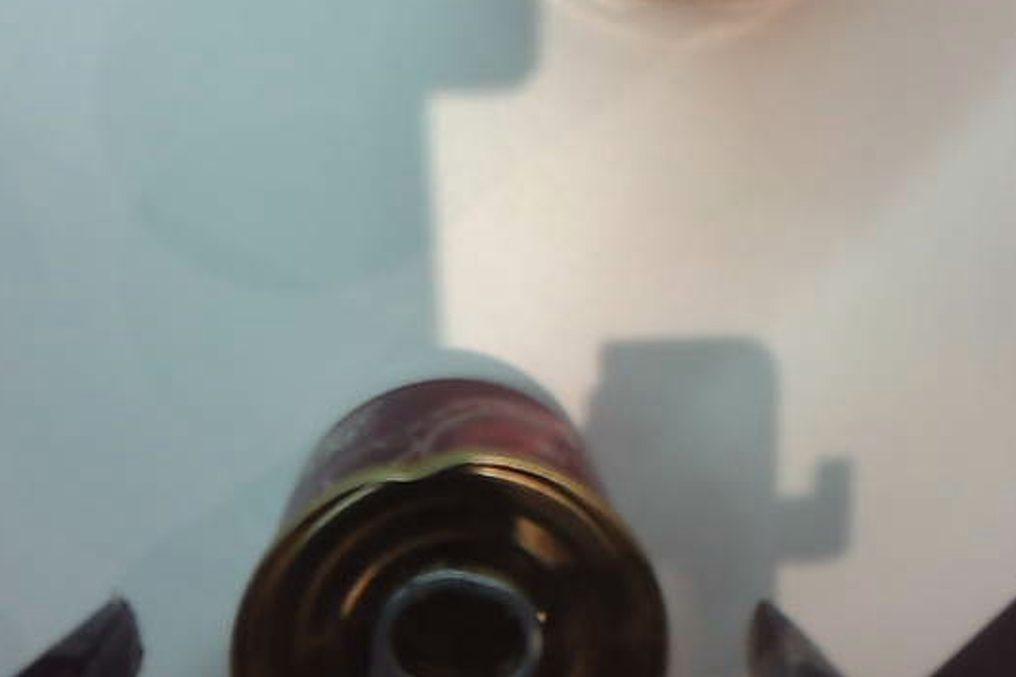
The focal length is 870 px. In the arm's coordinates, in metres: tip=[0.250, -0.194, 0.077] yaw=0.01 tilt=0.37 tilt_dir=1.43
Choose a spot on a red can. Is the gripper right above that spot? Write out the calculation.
Red can: at (450, 588)
Spot straight below the gripper: (443, 580)
Offset right in the picture ~ 0.001 m
Offset up in the picture ~ -0.001 m
Picture right, in the arm's axes = (cos(yaw), sin(yaw)) = (cos(0.01), sin(0.01)) = (1.000, 0.010)
Picture up, in the arm's axes = (-sin(yaw), cos(yaw)) = (-0.010, 1.000)
Move = offset right * picture right + offset up * picture up = 0.001 * (1.000, 0.010) + (-0.001) * (-0.010, 1.000) = (0.001, -0.001) m
Target = tip + move = (0.250, -0.194) + (0.001, -0.001) = (0.251, -0.195) m
Length of the move = sqrt(0.001**2 + (-0.001)**2) = 0.001 m
Lined up (within 0.02 m)? 0.001 < 0.02, so yes
